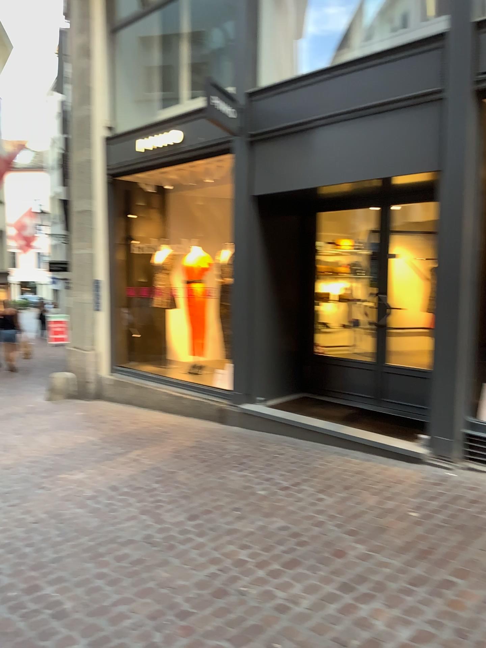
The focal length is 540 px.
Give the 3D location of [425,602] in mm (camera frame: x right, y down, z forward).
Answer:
(802, 1249, 2359)

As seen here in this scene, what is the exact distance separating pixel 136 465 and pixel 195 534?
4.66 feet

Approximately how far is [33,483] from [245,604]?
7.69ft

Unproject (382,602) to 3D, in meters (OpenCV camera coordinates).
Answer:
(0.62, 1.26, 2.38)

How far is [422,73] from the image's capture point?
4.16 metres

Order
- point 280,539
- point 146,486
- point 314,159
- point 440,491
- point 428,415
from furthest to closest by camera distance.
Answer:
point 314,159
point 428,415
point 146,486
point 440,491
point 280,539

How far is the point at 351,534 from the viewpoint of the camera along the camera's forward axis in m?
3.05

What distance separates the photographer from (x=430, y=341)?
4160mm

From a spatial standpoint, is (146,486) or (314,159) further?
(314,159)

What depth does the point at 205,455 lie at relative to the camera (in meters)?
4.66

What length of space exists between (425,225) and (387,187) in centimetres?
52

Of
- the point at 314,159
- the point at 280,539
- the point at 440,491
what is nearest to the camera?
the point at 280,539

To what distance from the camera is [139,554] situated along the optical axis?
2.95 m

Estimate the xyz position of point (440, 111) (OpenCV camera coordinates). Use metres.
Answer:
(1.49, -1.55, 4.05)

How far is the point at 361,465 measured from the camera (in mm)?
4195

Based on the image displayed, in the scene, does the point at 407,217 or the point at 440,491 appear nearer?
the point at 440,491

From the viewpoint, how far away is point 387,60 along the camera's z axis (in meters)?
4.37

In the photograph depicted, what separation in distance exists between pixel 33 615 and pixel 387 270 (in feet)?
11.4

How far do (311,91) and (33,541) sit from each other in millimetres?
4226

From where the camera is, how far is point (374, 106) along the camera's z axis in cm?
448

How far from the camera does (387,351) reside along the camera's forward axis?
4617 millimetres

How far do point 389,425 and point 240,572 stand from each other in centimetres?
247
